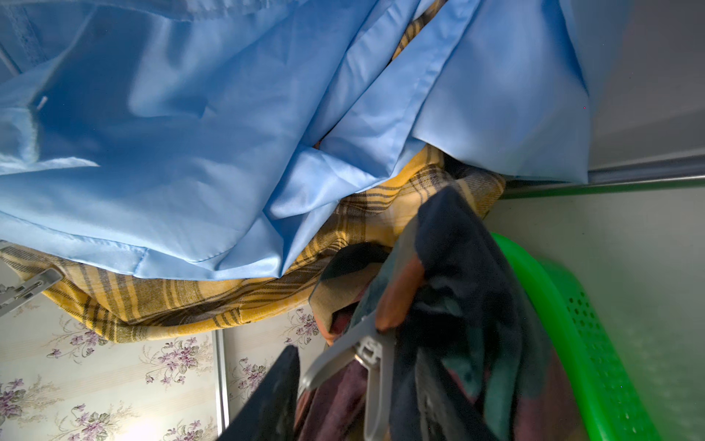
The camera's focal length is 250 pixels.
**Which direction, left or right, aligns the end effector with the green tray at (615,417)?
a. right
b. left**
a. right

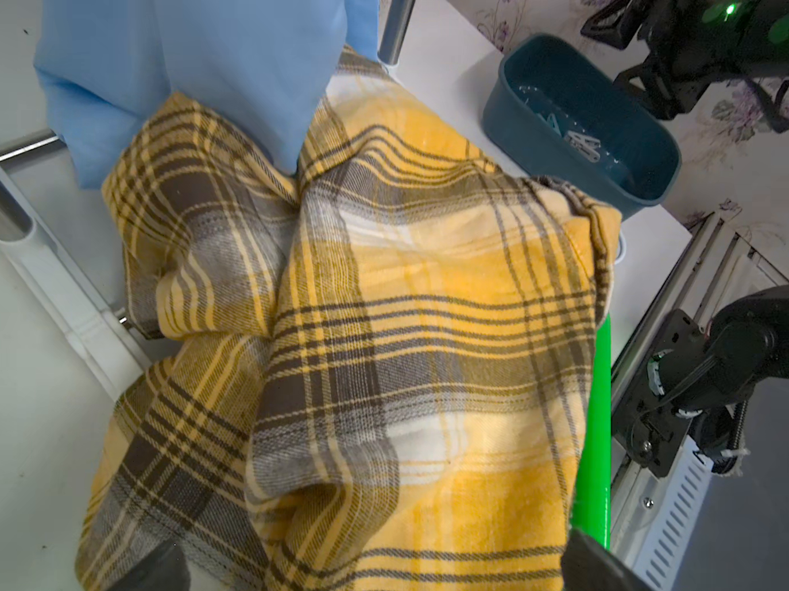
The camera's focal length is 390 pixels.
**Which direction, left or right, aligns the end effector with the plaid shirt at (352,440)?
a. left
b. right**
a. left

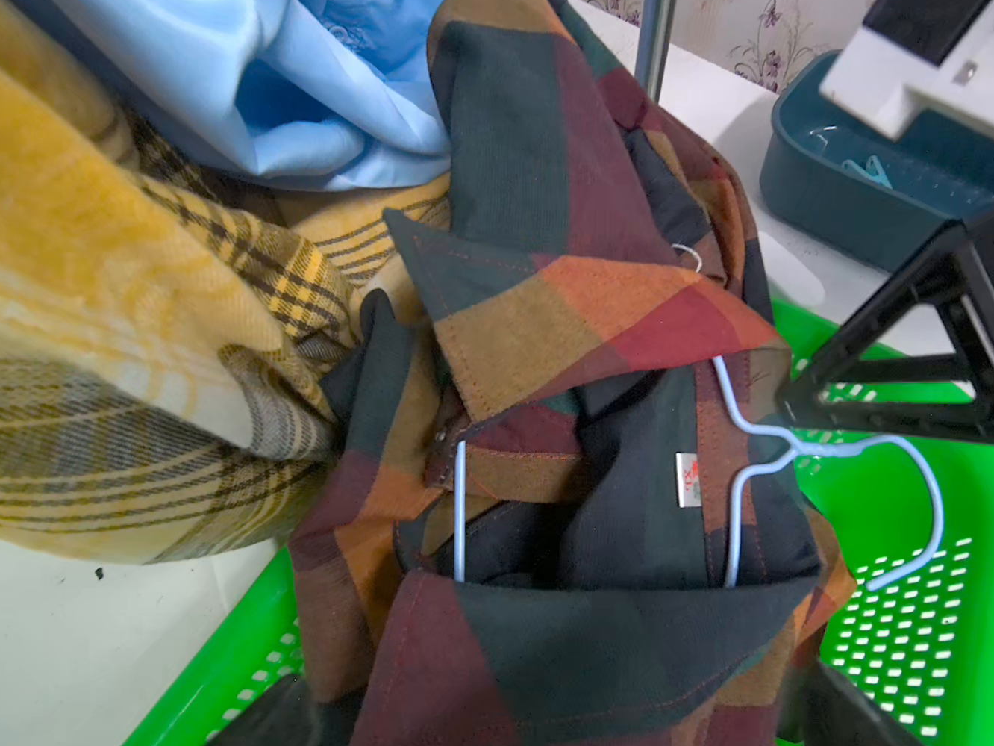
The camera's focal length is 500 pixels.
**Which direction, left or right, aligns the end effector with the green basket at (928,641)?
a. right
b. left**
a. right

